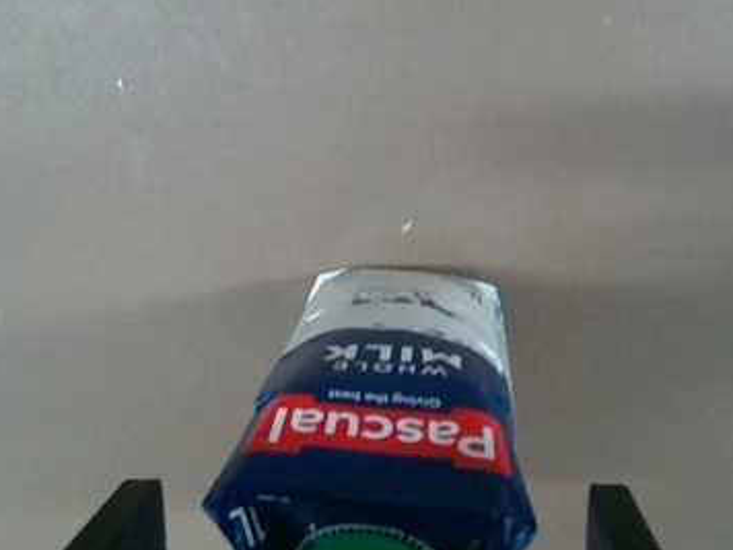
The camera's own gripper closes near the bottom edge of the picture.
the milk at (381, 528) up/down from approach axis (gripper frame):
6 mm up
fingertip-to-milk at (381, 528) lateral offset:
2 mm to the right
measured depth of the milk at (381, 528):
154 mm
